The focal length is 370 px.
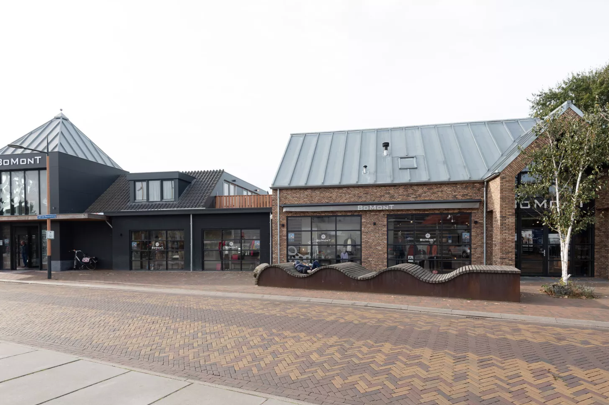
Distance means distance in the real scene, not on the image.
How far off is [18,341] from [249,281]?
9.05 meters

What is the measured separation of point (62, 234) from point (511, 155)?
24.1m

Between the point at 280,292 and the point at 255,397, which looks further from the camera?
the point at 280,292

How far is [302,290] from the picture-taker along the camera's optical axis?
1325 centimetres

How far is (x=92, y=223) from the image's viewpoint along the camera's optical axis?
74.6 ft

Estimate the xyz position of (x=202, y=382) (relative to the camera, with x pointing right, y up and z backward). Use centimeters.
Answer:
(-141, -252, -514)

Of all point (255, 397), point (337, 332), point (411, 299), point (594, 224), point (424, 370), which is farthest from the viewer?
point (594, 224)

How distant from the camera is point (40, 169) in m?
22.1

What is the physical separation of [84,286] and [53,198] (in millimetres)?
8845

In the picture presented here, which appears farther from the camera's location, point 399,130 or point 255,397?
point 399,130

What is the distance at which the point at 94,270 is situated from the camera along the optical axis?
21.8 metres

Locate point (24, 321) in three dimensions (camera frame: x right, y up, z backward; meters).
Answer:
(-6.75, -2.89, -8.96)

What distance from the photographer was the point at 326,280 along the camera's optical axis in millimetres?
13299

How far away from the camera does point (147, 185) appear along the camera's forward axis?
910 inches

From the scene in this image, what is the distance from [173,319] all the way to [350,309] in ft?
15.1

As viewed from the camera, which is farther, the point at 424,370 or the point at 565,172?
the point at 565,172

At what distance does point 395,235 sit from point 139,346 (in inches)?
494

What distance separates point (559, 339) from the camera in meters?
7.09

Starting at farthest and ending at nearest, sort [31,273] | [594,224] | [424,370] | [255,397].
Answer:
[31,273] > [594,224] > [424,370] > [255,397]

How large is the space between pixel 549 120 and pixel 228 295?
12429mm

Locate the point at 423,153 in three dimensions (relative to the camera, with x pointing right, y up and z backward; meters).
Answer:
(6.08, 2.49, -18.61)

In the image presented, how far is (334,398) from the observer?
4672 millimetres

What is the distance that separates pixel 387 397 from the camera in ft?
15.4
